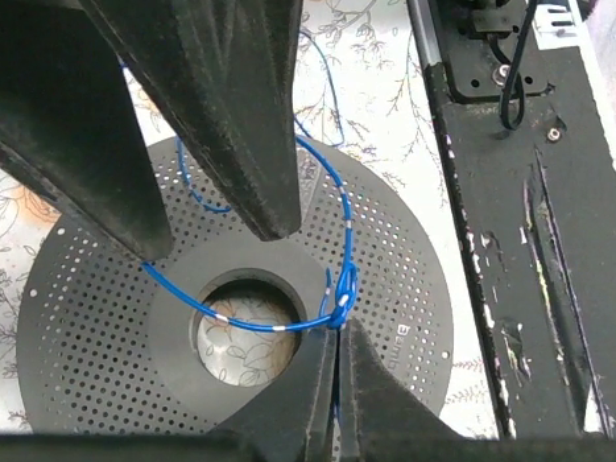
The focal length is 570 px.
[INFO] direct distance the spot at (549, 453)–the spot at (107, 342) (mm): 249
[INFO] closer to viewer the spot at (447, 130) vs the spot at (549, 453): spot at (549, 453)
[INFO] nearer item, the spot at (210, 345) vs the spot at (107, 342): spot at (107, 342)
